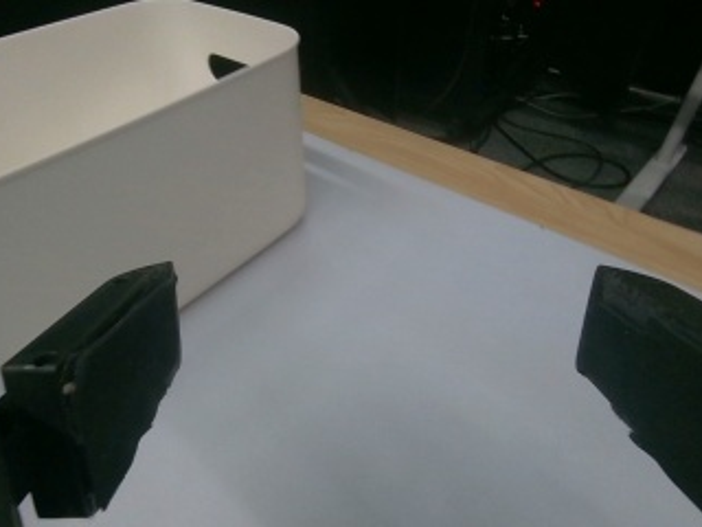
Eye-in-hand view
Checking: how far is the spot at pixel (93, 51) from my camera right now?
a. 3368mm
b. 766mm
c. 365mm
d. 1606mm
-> c
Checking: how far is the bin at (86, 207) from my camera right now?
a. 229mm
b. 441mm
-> a
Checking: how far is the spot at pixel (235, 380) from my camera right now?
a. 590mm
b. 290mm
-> b
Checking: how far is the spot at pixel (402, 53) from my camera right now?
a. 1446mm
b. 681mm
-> a
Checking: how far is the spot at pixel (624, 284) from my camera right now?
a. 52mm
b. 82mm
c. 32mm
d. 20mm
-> b
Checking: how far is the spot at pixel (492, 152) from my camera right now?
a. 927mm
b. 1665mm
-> b
